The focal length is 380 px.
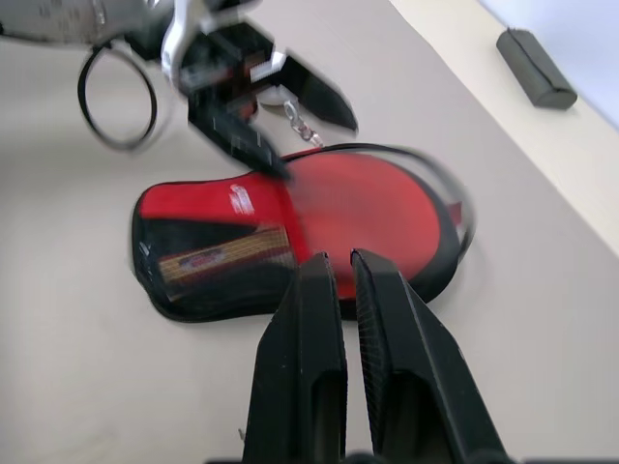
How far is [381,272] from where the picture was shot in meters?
0.082

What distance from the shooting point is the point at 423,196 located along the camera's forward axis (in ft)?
1.236

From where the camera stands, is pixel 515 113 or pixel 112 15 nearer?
pixel 112 15

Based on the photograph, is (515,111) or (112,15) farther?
(515,111)

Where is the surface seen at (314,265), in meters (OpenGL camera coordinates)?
(0.002, -0.008, -0.086)

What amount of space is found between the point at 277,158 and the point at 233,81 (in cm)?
6.2

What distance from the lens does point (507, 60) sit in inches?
23.46

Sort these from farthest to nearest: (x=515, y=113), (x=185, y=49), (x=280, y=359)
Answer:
1. (x=515, y=113)
2. (x=185, y=49)
3. (x=280, y=359)

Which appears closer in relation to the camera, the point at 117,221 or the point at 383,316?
the point at 383,316

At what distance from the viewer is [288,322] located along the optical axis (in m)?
0.072

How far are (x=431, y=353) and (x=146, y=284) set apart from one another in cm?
24.9

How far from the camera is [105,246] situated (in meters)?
0.291

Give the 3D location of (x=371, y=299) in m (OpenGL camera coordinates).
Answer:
(0.013, -0.013, -0.075)

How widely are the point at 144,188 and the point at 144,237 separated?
0.186 feet

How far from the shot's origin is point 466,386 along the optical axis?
61mm

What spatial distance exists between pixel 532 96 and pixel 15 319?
64.5 centimetres

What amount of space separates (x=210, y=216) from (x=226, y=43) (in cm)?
12.5

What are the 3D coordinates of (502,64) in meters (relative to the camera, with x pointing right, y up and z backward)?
(0.308, 0.261, -0.587)

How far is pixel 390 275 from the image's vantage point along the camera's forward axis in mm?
80

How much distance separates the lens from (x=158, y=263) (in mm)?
274

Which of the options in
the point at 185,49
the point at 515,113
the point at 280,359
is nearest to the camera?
the point at 280,359

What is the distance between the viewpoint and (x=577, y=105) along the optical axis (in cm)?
56.8

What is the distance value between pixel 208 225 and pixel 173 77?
0.355 ft
